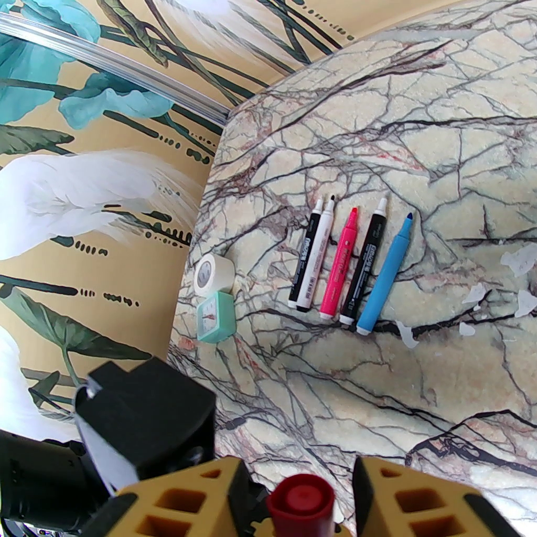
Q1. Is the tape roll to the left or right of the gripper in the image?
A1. Left

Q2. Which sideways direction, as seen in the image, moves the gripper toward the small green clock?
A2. Left

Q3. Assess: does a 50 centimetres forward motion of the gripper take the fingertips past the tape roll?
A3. Yes

